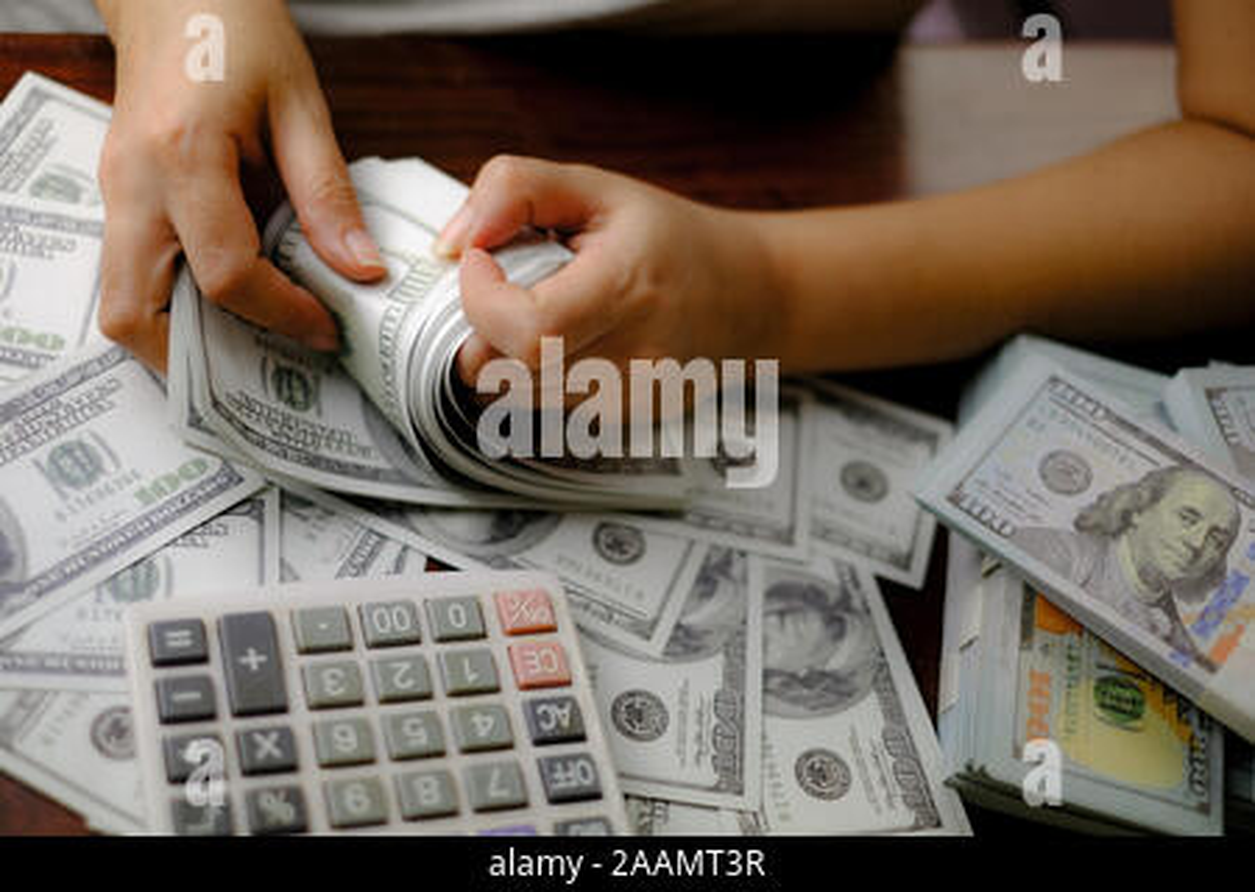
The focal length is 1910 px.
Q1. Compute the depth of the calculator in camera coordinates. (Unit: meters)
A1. 0.607 m

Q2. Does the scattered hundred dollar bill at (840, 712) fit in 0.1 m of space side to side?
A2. yes

